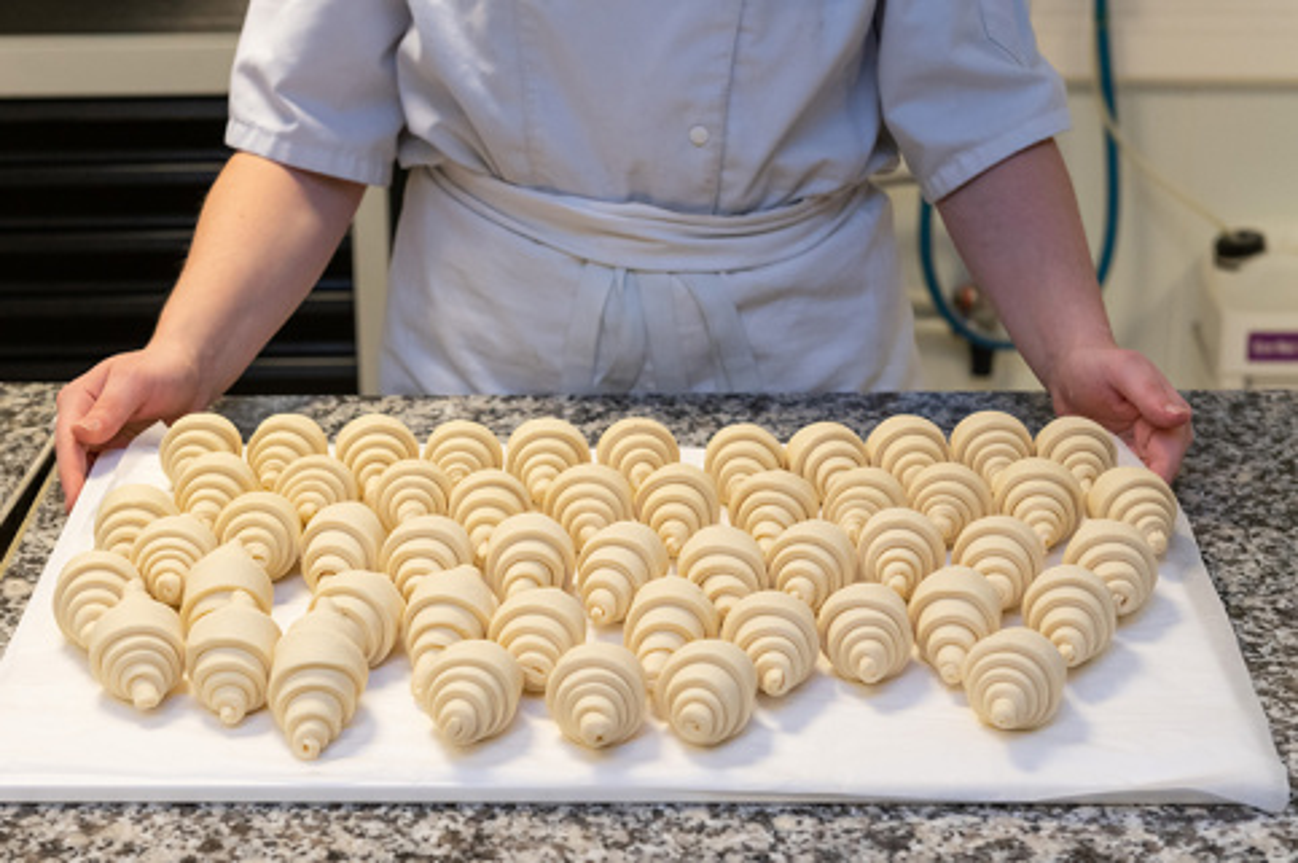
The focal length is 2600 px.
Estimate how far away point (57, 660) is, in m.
1.458
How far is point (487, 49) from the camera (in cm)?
177.3
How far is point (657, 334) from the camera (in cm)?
182.1
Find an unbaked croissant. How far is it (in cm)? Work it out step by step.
Location: (315, 681)
Edges: (305, 759), (326, 600)
Apparent size = √((326 - 305)² + (759 - 600)²) = 160 px
Actual size ≈ 8.5 cm
Distance = focal length × actual size / apparent size = 2600 × 8.5 / 160 = 138.1 cm
